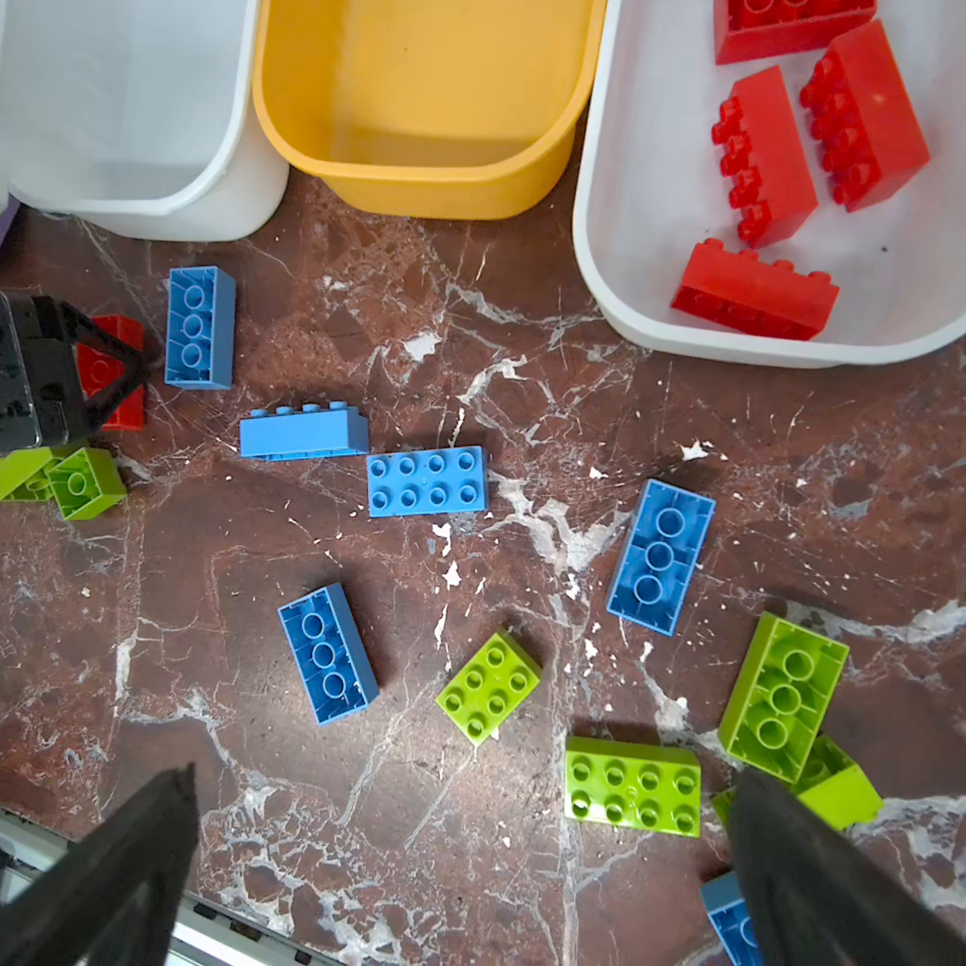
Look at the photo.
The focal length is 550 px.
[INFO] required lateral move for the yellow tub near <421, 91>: Left.
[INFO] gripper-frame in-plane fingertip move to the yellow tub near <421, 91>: Left 0.015 m; up 0.136 m.
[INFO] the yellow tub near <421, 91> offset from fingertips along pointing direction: 0.311 m.
